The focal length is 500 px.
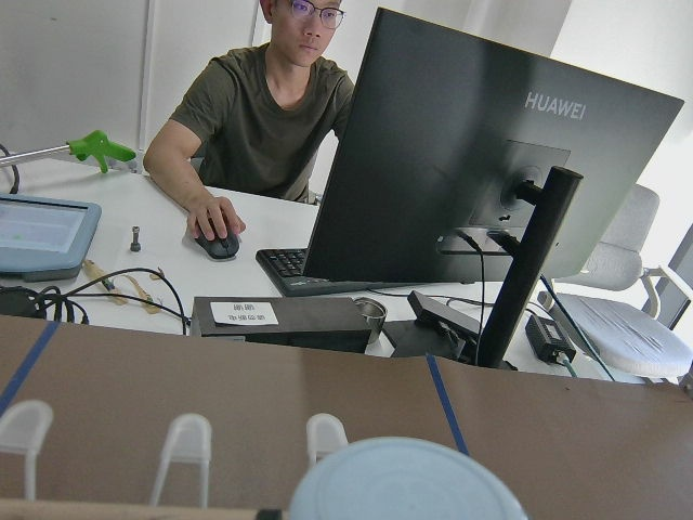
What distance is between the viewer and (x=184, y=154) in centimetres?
115.0

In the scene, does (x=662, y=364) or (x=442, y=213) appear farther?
(x=662, y=364)

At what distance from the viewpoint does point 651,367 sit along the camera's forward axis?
1595 mm

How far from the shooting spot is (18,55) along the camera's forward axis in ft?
6.61

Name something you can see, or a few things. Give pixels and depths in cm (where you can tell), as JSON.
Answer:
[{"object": "pale blue IKEA cup", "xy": [405, 482]}, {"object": "monitor", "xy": [487, 163], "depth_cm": 62.0}]

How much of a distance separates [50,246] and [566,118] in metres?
0.74

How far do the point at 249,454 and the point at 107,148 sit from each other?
825mm

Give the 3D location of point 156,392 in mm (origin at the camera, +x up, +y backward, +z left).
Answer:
(-119, -445, 170)

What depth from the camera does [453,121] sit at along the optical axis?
0.57 meters

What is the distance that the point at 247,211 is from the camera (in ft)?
3.55

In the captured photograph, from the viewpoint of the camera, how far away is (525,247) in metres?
0.64

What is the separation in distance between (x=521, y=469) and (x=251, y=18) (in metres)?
2.10

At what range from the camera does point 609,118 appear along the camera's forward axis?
0.67 metres

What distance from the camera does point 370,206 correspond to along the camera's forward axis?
59.5 cm

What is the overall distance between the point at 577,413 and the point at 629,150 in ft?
1.29

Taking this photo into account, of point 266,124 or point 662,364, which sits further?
point 662,364

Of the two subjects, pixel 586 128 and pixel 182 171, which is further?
pixel 182 171

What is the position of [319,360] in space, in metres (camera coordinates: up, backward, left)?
(-0.110, -0.539, 0.030)
